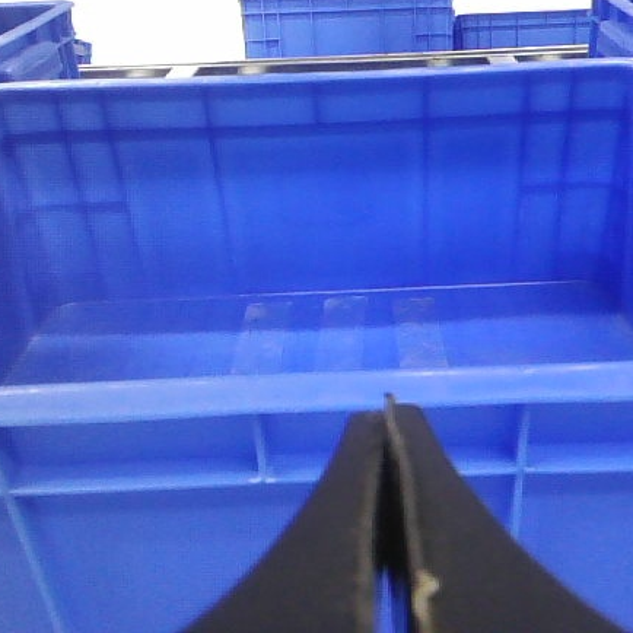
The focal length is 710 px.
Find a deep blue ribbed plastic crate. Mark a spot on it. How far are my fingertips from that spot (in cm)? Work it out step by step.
Where the fingertips would meet: at (385, 461), depth: about 11.7 cm
Deep blue ribbed plastic crate: at (400, 21), depth: about 120.9 cm
Forward = object depth - fingertip depth = 120.9 - 11.7 = 109.2 cm
Right of the fingertips: about 3.1 cm
Down from the fingertips: about -44.8 cm
Straight-line distance = sqrt(forward^2 + right^2 + down^2) = sqrt(109.2^2 + 3.1^2 + (-44.8)^2) = 118.1 cm
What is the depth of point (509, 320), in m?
0.463
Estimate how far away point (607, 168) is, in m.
0.457
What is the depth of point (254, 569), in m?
0.073
